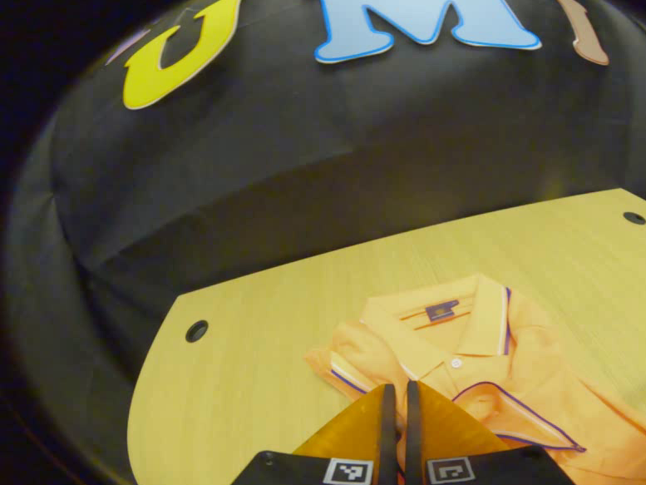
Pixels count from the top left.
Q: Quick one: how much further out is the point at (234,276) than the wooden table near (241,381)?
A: roughly 257 mm
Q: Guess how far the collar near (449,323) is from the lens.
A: roughly 251 mm
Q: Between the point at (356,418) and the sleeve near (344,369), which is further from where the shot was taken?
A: the sleeve near (344,369)
